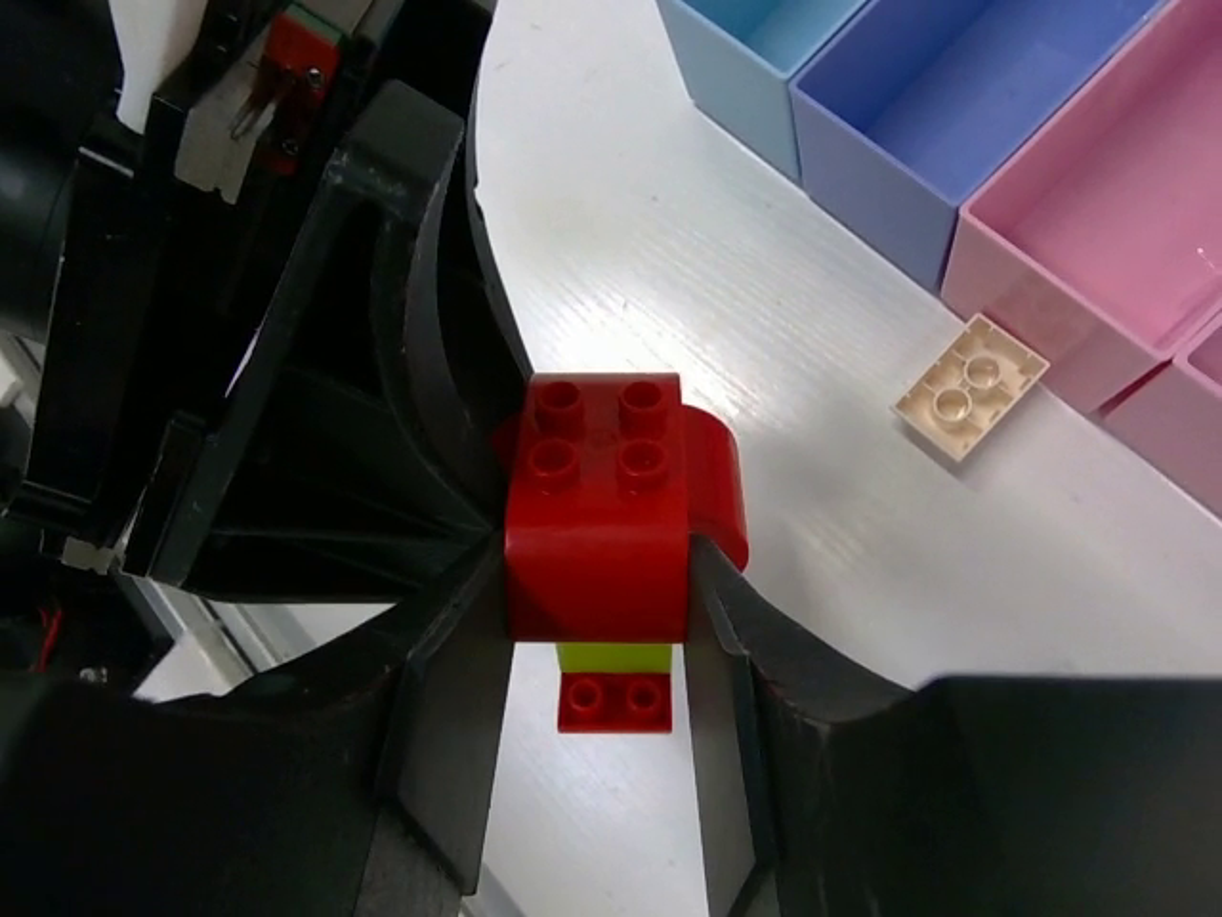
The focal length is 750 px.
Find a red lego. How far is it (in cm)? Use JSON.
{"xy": [596, 702], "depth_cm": 19.8}
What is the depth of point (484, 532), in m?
0.146
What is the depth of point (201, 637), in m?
0.365
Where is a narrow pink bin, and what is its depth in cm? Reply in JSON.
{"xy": [1089, 247], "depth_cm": 28.3}
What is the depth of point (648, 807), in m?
0.295
